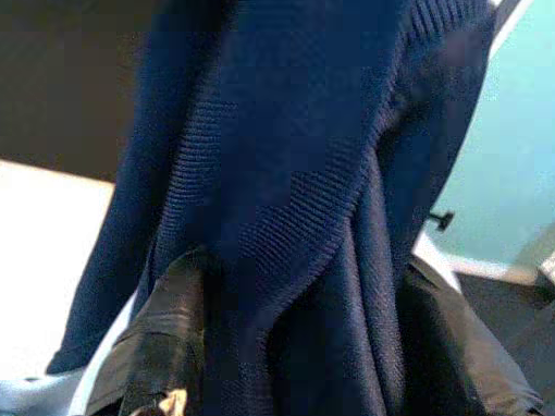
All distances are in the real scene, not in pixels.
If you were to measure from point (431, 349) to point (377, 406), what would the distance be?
13 millimetres

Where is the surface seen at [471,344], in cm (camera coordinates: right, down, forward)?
(3.0, 2.1, 6.8)

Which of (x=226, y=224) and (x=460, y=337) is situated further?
(x=226, y=224)

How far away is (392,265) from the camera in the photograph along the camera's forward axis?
0.081m

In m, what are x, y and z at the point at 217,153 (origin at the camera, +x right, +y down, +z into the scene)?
(-0.013, -0.012, 0.095)

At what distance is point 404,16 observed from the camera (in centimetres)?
7.2

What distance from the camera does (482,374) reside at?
65 mm

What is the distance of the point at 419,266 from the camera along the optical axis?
0.082 m

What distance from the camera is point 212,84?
0.324 ft

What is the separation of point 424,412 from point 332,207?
36mm

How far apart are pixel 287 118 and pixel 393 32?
2.3 cm

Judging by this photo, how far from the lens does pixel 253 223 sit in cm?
9.1

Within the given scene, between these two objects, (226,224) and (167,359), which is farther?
(226,224)

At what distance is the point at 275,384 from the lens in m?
0.089

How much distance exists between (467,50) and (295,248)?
45 millimetres

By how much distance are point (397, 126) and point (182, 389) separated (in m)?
0.057

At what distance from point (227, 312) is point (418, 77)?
0.195ft

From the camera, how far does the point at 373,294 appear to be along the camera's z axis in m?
0.075

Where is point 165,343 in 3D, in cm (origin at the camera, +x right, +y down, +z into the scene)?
(-1.8, 2.2, 6.9)

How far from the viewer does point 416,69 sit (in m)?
0.076
